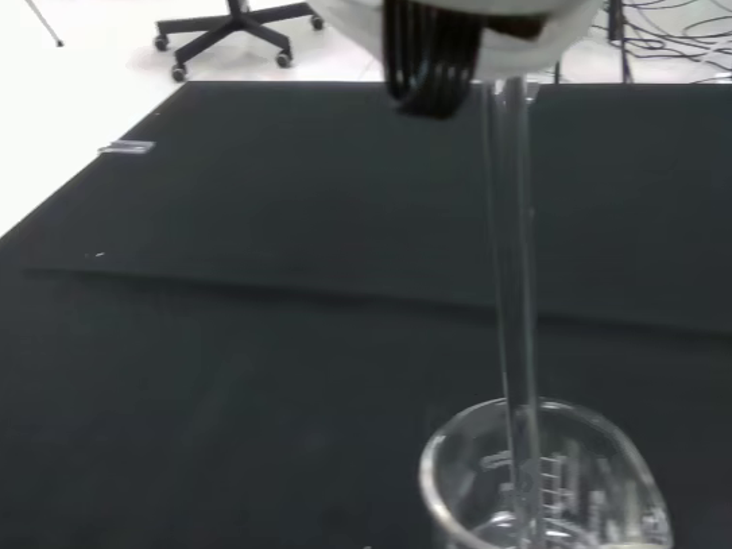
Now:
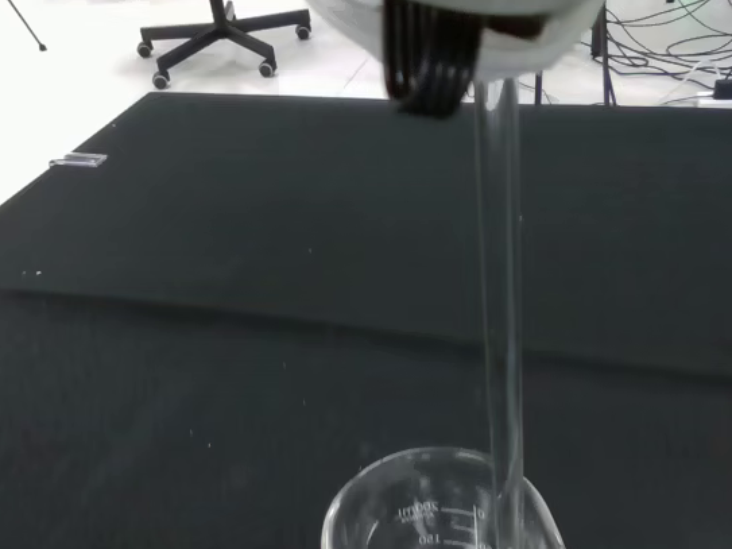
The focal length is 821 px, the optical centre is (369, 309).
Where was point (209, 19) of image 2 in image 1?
[224, 11]
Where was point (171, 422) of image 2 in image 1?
[243, 392]
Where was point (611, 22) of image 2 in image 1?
[627, 5]
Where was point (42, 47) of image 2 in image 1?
[59, 44]
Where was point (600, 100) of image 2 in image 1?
[618, 81]
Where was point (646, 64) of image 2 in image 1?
[663, 46]
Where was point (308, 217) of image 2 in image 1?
[356, 198]
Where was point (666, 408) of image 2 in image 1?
[721, 370]
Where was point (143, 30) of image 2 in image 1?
[159, 23]
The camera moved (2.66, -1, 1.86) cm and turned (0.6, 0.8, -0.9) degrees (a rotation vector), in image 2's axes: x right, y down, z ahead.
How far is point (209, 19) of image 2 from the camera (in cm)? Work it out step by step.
Match in image 1: (224, 11)
Lens distortion: small
With the camera's turn undone = (224, 11) rotated by (-0.6, -0.8, 0.9) degrees = (217, 18)
Parallax in x = 217 - 209 = 8 px, too small to triangulate
Depth ≈ 342.2 cm
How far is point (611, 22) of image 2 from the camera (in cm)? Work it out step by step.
Match in image 1: (627, 5)
Lens distortion: small
With the camera's turn undone = (627, 5) rotated by (-0.6, -0.8, 0.9) degrees = (618, 20)
Parallax in x = 618 - 611 = 7 px, too small to triangulate
Depth ≈ 297.1 cm
